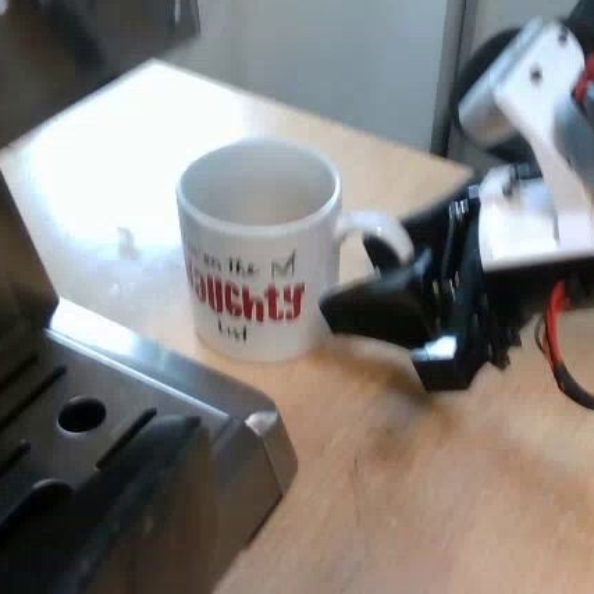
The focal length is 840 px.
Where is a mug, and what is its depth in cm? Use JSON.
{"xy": [260, 249], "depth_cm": 39.0}
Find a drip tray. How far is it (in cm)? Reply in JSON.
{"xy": [95, 441], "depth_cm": 33.6}
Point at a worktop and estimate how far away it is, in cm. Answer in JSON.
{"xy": [401, 483], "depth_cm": 40.1}
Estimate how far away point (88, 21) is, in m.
0.200
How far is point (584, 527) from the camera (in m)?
0.391
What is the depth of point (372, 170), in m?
0.590
